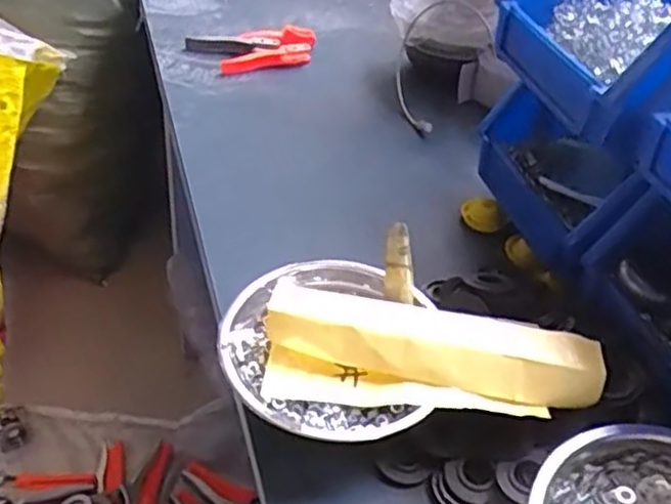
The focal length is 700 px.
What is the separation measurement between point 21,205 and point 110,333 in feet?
0.926

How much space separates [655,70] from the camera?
1.580 ft

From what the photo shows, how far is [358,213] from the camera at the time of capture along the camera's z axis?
690 millimetres

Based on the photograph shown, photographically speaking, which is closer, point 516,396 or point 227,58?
point 516,396

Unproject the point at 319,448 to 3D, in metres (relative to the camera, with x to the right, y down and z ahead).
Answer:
(-0.011, 0.137, 0.488)

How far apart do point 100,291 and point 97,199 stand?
17.7cm

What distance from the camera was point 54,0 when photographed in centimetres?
104.2

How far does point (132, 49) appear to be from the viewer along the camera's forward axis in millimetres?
1129

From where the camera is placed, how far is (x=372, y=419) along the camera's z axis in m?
0.477

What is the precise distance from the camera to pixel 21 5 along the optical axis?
1030 mm

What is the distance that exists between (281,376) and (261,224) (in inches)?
8.32

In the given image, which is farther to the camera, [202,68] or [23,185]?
[23,185]

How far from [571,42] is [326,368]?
0.336 m

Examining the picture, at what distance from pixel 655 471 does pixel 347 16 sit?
2.664 ft

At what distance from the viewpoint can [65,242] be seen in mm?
1294

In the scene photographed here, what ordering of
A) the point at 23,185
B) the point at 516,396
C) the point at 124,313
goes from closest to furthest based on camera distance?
the point at 516,396 < the point at 23,185 < the point at 124,313

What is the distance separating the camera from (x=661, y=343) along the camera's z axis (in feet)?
1.721

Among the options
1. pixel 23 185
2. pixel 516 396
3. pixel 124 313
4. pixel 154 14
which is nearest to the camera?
pixel 516 396

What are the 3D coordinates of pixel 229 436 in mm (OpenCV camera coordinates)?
(-166, 289, 1090)

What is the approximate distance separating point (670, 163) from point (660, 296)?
0.110 metres

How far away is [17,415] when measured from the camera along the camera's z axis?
108.9 centimetres

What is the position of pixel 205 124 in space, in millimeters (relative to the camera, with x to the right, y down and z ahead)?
(-150, -147, 801)

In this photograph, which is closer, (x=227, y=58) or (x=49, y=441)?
(x=227, y=58)
